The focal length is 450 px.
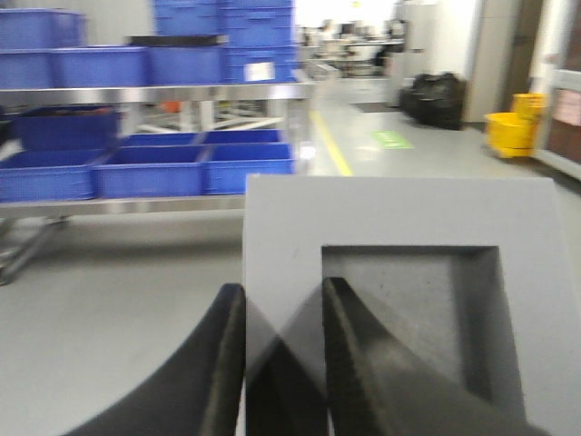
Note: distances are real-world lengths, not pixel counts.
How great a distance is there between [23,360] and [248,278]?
1802 millimetres

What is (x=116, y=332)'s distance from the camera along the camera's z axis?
172.6cm

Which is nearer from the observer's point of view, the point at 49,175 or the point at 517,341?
the point at 517,341

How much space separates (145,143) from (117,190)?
0.579 m

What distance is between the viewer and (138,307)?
74.18 inches

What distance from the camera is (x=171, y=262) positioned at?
7.406ft

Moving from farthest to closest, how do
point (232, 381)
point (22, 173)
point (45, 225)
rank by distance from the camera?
1. point (45, 225)
2. point (22, 173)
3. point (232, 381)

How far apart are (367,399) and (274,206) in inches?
2.20

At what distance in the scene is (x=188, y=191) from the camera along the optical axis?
80.65 inches

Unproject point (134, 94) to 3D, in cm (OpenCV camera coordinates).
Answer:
(-58.7, -43.2, 183.1)

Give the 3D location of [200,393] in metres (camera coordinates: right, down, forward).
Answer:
(-0.012, 0.030, 0.070)

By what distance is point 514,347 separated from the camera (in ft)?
0.386

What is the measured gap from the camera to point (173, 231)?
260.4 cm

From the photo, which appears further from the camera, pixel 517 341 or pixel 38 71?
pixel 38 71

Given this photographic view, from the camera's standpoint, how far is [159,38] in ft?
6.259

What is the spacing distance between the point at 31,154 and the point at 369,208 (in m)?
2.473

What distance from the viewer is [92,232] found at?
8.525ft

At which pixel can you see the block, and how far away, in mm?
(399,219), 121 mm
